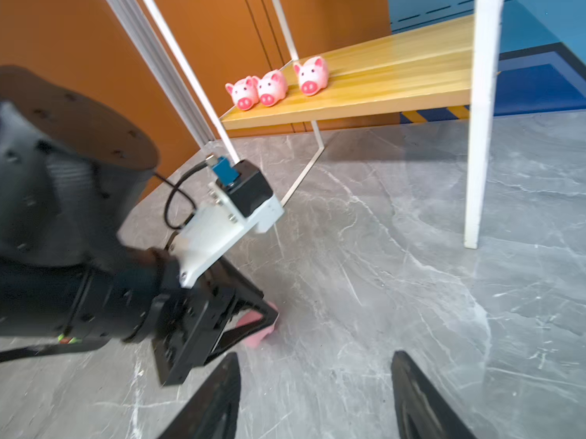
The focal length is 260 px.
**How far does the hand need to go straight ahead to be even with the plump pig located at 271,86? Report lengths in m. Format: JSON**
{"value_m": 0.257}

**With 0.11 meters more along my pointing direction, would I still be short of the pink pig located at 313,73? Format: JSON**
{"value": true}

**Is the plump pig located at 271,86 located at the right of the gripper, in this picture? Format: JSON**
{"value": false}

